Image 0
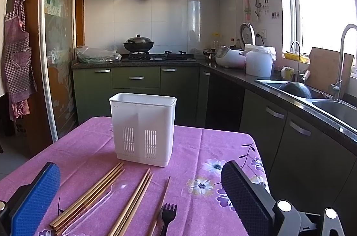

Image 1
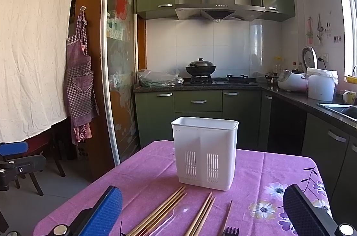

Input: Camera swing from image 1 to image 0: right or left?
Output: Right.
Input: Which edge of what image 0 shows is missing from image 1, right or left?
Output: Right.
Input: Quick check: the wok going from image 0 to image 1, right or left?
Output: Right.
